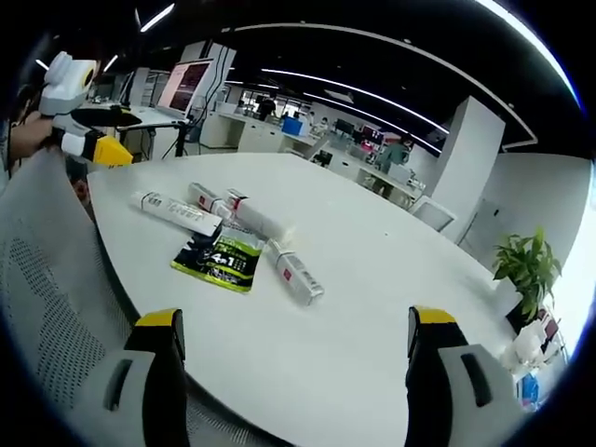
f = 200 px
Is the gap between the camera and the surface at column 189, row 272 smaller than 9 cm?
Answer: Nope
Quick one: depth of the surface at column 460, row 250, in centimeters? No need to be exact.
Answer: 85 cm
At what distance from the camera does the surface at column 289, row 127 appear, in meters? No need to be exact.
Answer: 2.77 m
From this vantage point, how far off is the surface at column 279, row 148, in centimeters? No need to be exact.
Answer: 267 cm
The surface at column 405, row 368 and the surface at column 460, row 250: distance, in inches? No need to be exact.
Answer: 41 in
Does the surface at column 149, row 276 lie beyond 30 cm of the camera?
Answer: Nope
